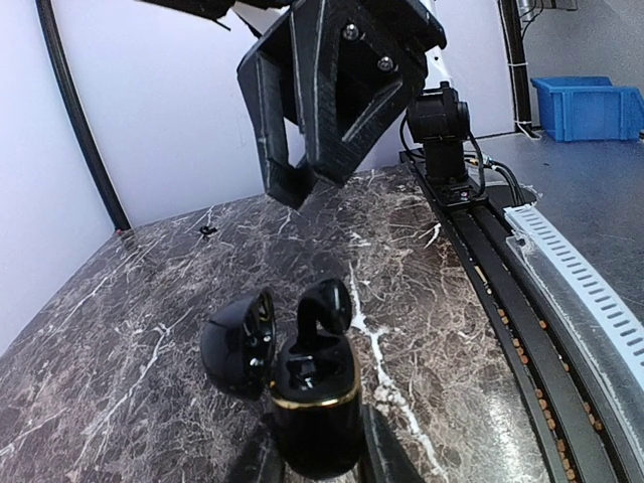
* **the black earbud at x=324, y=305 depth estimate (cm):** 9.7
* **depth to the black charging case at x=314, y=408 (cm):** 6.7
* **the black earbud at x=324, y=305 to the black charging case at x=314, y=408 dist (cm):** 3.5
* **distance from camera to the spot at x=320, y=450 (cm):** 7.0
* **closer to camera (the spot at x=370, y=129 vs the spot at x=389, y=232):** spot at x=370, y=129
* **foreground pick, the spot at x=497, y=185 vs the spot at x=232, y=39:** spot at x=497, y=185
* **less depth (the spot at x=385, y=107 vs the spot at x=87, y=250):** spot at x=385, y=107
